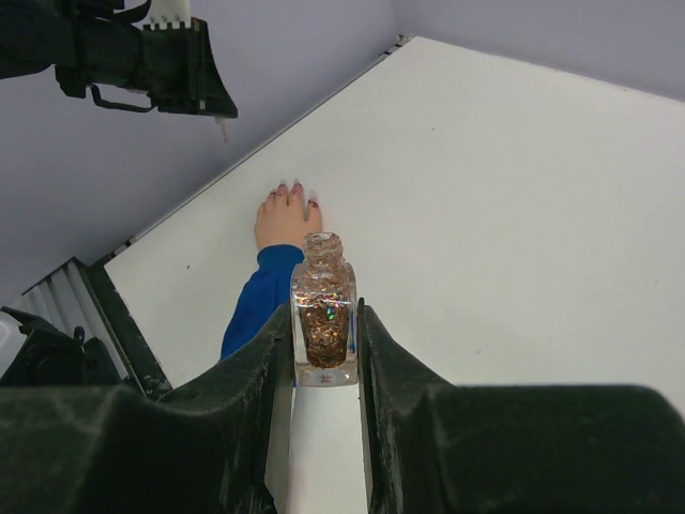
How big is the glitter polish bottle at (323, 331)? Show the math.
True span: about 4.7 cm
Edge pixels: (322, 232), (325, 386)
Apparent span = sqrt((325 - 322)^2 + (386 - 232)^2) = 154 px
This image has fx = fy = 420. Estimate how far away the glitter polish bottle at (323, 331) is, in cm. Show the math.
Distance = focal length * true span / apparent span = 420 * 4.7 / 154 = 12.8 cm
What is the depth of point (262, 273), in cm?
46.7
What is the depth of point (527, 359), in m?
0.399
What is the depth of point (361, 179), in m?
0.609
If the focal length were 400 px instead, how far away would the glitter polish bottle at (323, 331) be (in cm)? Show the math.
Distance = focal length * true span / apparent span = 400 * 4.7 / 154 = 12.2 cm
